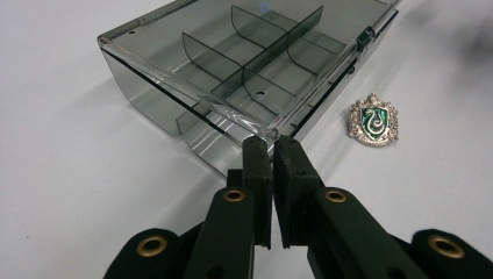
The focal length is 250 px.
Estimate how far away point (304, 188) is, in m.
0.07
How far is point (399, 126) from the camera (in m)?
0.19
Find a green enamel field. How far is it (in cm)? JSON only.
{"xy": [374, 119], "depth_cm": 17.7}
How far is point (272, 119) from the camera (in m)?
0.18
